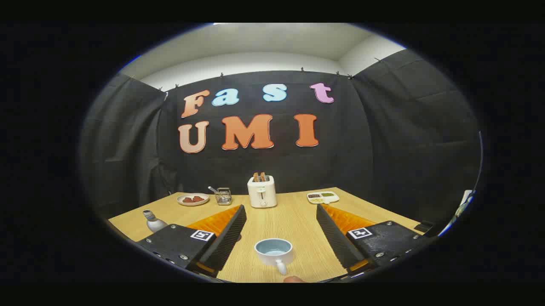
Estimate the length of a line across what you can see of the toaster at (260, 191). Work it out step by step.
Physical span ≈ 11.9 cm
Endpoints: (248, 193), (275, 190)
Span in pixels = √((275 − 248)² + (193 − 190)²) = 27 px
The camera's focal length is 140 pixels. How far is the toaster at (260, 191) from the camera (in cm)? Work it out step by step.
Depth = focal length × physical span ÷ span in pixels = 140 × 11.9 ÷ 27 = 61.7 cm
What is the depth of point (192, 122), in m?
0.839
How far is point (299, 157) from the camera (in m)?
0.869
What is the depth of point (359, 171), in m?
0.894
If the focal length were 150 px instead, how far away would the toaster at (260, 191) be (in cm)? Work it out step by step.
Depth = focal length × physical span ÷ span in pixels = 150 × 11.9 ÷ 27 = 66.1 cm
